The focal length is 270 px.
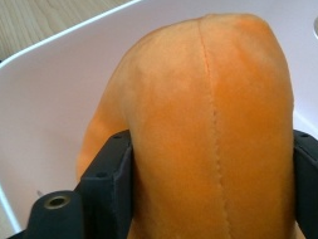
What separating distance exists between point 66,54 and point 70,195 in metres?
0.109

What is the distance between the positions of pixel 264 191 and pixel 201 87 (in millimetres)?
34

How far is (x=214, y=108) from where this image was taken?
72 mm

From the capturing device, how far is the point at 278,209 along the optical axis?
7.3cm

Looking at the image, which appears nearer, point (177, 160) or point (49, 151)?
point (177, 160)

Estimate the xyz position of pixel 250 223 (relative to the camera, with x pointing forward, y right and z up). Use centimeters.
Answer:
(7.2, 2.5, -2.9)

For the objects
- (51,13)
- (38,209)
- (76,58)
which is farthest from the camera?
(51,13)

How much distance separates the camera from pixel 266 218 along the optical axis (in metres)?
0.072

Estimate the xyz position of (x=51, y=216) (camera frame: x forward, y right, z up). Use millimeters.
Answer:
(60, -23, -21)

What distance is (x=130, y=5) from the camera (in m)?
0.161

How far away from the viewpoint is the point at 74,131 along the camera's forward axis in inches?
7.38

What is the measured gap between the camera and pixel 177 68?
76 millimetres

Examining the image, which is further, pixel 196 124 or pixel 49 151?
pixel 49 151

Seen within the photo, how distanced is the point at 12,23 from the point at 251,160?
41.9cm

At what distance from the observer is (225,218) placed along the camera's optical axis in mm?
72

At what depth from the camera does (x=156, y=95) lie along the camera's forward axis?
78 millimetres

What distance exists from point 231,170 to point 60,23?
38.4cm

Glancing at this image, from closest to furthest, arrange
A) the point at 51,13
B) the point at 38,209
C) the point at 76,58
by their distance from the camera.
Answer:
the point at 38,209, the point at 76,58, the point at 51,13

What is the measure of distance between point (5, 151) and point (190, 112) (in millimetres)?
106

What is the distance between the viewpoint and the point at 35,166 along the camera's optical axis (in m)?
0.163

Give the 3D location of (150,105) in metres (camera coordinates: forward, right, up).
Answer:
(0.079, -0.002, 0.004)

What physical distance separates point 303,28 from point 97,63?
0.184 m

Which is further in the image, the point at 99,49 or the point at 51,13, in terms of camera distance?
the point at 51,13
